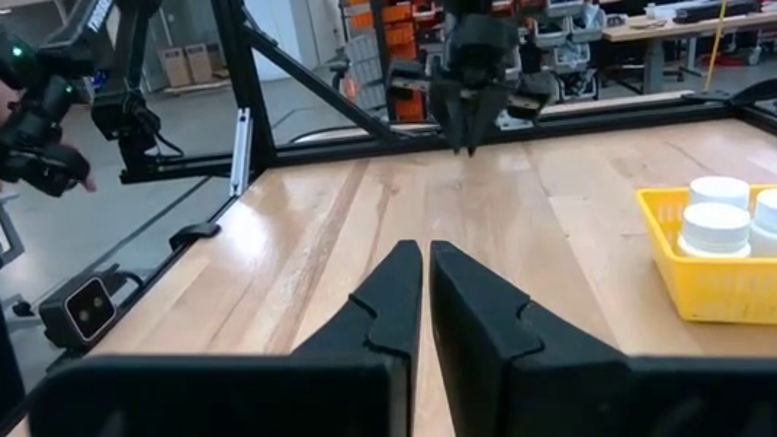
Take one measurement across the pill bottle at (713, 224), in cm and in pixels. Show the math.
Physical size ≈ 3.6 cm
Edge pixels: (713, 203), (713, 257)
Size in the image = 257 - 203 = 54 px
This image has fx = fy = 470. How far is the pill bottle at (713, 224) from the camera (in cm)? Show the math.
Distance from the camera = focal length × physical size / size in the image = 470 × 3.6 / 54 = 31.3 cm
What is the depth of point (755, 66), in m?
3.570
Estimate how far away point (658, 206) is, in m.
0.386
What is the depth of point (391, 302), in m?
0.073
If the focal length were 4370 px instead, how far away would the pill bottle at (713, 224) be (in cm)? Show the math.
Distance from the camera = focal length × physical size / size in the image = 4370 × 3.6 / 54 = 291.3 cm
